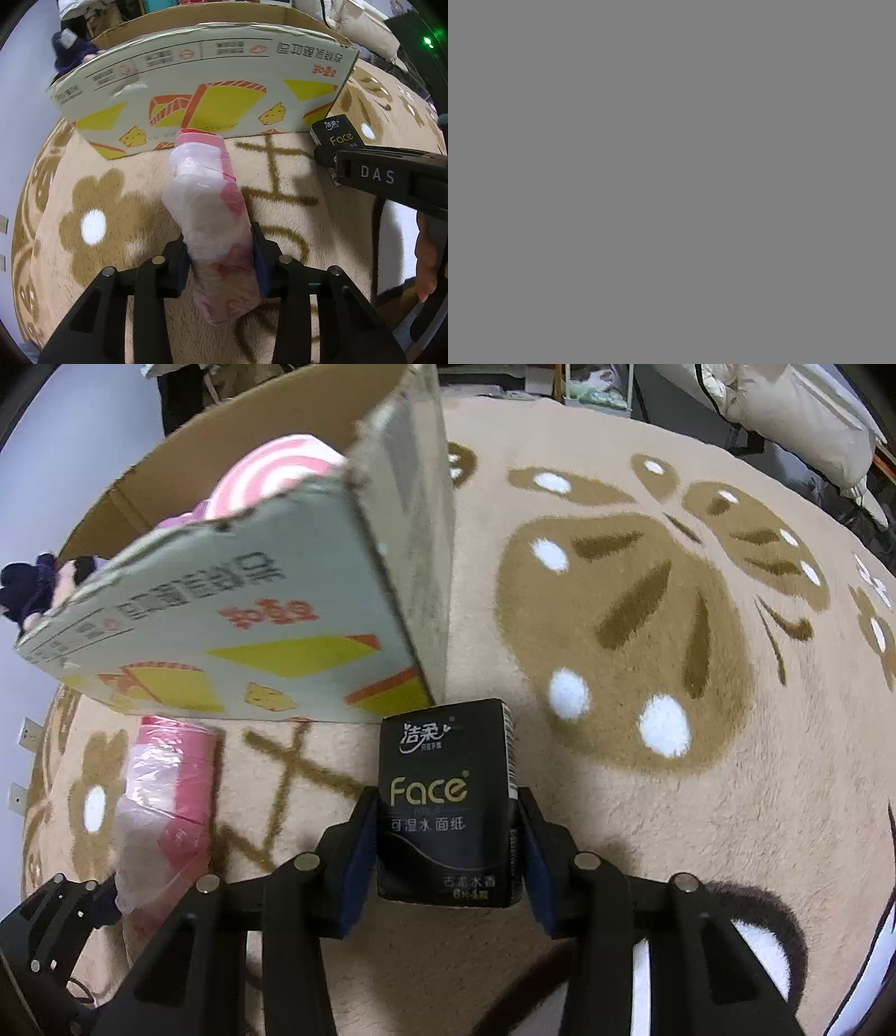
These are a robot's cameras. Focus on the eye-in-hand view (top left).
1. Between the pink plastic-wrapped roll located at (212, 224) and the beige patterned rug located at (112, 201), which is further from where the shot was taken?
The beige patterned rug, it's more distant.
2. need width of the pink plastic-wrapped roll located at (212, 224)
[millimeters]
The pink plastic-wrapped roll located at (212, 224): about 42 millimeters.
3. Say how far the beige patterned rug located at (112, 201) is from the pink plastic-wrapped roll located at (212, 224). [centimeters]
Best guess: 10.7 centimeters.
